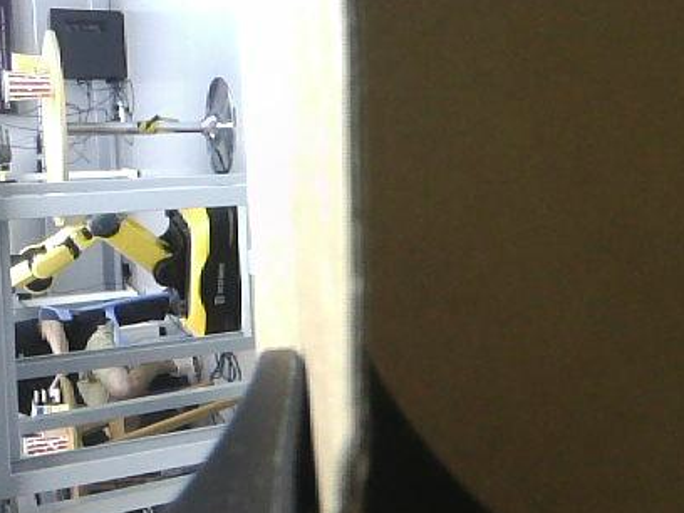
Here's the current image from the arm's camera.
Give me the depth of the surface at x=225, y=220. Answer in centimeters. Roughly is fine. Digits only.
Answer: 354
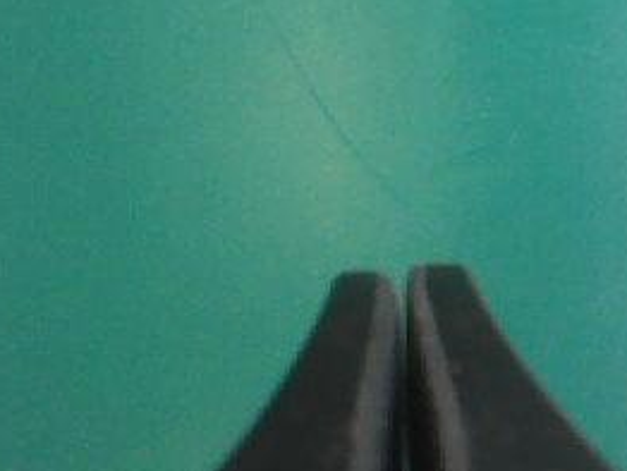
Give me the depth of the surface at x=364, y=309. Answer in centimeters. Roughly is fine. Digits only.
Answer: 11
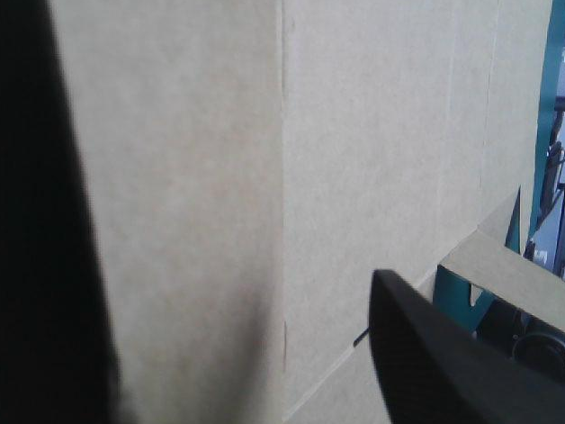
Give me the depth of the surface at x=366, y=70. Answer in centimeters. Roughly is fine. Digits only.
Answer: 19
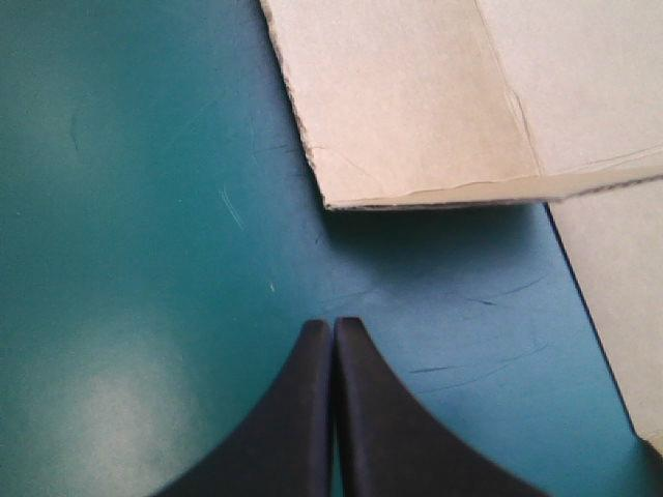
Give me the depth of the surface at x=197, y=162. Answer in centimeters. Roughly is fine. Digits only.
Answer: 21
